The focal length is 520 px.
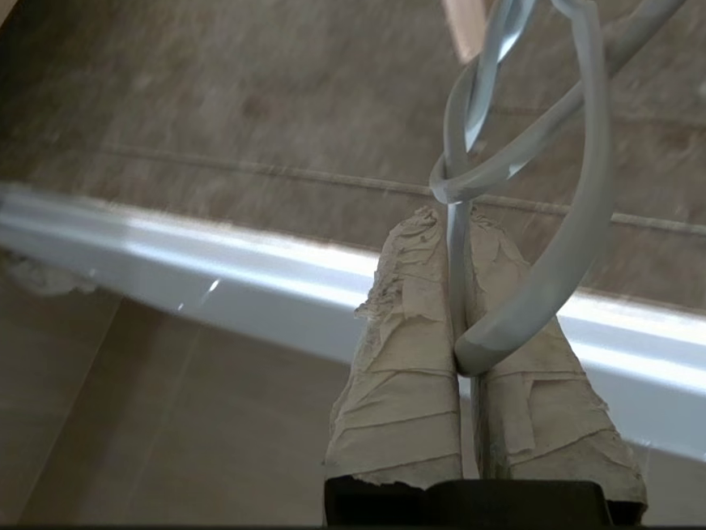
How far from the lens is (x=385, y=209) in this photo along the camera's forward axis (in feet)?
1.431

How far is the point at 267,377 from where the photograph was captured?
1.456 meters

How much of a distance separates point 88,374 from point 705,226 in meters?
1.734

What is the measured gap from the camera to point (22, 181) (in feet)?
2.061

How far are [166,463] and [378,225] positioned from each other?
1294 mm

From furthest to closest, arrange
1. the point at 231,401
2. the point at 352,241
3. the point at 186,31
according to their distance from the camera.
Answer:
the point at 231,401, the point at 186,31, the point at 352,241

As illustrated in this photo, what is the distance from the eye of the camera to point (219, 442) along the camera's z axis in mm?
1438

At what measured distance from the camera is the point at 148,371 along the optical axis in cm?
160.5

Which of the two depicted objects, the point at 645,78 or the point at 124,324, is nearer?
the point at 645,78

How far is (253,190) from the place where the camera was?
0.497m

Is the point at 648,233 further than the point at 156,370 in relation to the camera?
No

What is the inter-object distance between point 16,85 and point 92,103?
0.149 metres

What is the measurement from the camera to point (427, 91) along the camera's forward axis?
466 millimetres

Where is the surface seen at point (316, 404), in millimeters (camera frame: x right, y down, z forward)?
(-89, 364, 1378)

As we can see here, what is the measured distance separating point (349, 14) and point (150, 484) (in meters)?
1.362

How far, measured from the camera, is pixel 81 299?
63.58 inches

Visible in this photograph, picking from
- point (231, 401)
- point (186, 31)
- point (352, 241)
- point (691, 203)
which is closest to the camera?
point (691, 203)

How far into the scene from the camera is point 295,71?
21.11 inches

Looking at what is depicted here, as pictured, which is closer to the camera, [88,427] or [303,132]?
[303,132]

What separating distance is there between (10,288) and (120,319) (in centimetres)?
34.2

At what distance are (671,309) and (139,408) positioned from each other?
1.535 m

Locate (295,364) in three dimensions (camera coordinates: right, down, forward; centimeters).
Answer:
(-14.9, 26.9, 143.8)

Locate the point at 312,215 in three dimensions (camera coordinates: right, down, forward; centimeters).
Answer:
(-3.4, -4.3, 46.2)
